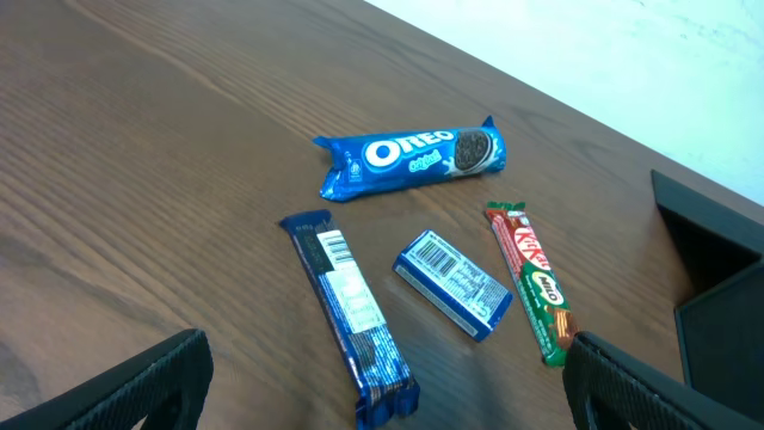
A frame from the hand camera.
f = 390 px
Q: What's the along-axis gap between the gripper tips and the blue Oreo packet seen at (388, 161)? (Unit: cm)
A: 21.5 cm
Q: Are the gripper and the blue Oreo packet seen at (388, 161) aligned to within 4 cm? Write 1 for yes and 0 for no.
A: 1
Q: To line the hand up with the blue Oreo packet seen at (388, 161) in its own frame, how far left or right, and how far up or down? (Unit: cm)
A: 0.2 cm right / 2.2 cm down
